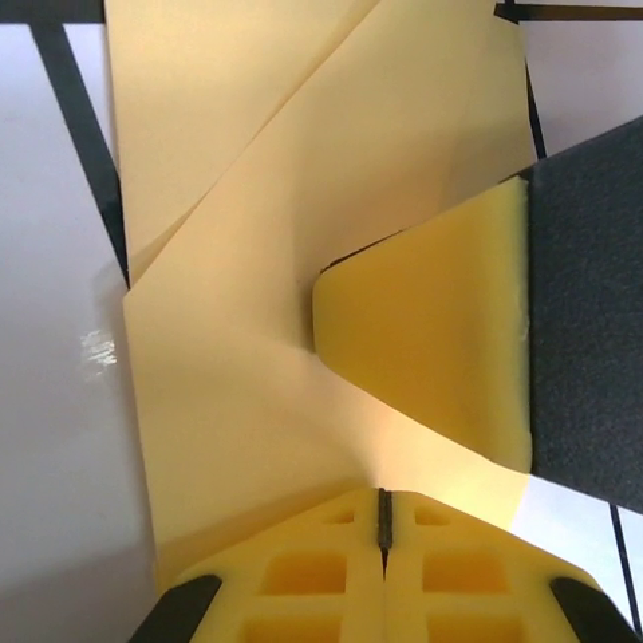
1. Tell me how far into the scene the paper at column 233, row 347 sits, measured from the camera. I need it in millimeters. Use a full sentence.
In this image, the depth of the paper at column 233, row 347 is roughly 82 millimeters.
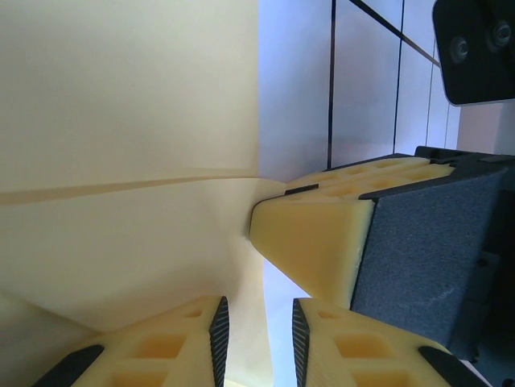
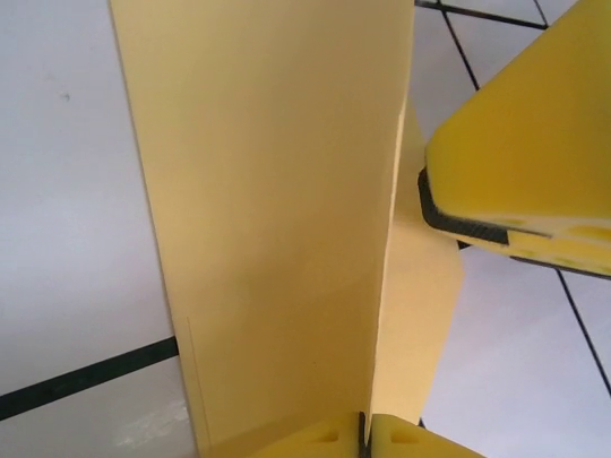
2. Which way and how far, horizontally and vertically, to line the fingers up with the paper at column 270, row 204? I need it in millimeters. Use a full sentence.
The planar move that aligns the end effector with the paper at column 270, row 204 is 24 millimeters left and 38 millimeters up.
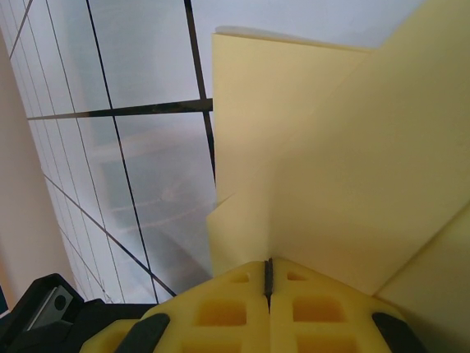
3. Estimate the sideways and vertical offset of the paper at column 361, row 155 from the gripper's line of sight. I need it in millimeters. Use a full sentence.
The end effector points straight at the paper at column 361, row 155 after shifting 17 millimeters right and 45 millimeters up.
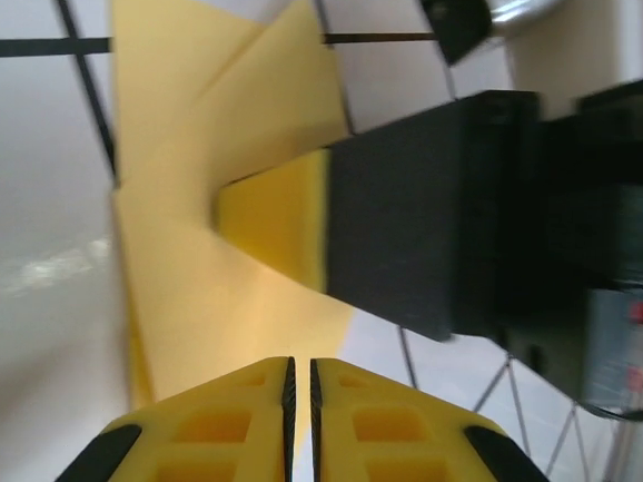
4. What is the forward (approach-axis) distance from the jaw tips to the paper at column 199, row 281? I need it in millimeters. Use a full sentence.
Projected onto the approach axis, the distance from the fingertips to the paper at column 199, row 281 comes to 36 millimeters.
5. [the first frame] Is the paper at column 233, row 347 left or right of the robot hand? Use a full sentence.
With respect to the fingers, the paper at column 233, row 347 is located on the left.
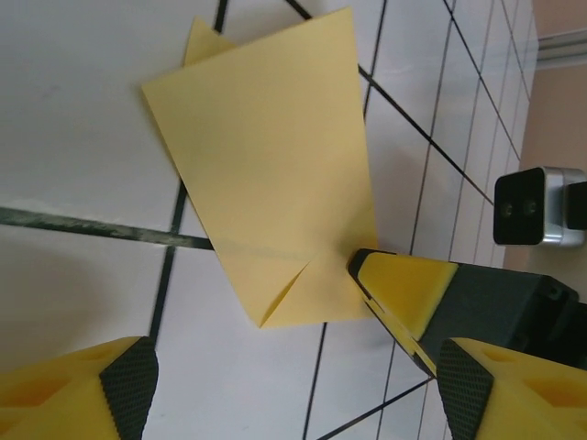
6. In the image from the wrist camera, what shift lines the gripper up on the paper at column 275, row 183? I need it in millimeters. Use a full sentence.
Lining up the fingers on the paper at column 275, row 183 means moving them 8 millimeters left and 21 millimeters up.
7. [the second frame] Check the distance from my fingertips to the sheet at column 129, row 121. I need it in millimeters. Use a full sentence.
The straight-line distance between the gripper tips and the sheet at column 129, row 121 is 63 millimeters.
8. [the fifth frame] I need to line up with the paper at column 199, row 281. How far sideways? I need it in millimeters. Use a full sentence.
The left/right gap between the gripper fingers and the paper at column 199, row 281 measures 30 millimeters left.
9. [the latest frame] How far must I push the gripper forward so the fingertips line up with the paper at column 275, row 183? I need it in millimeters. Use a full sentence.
The fingertips would draw even with the paper at column 275, row 183 after a forward move of 69 millimeters.
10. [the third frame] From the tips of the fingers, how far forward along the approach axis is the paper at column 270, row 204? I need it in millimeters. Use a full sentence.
Depth-wise, along the approach, the paper at column 270, row 204 lies in front of the fingers by 40 millimeters.
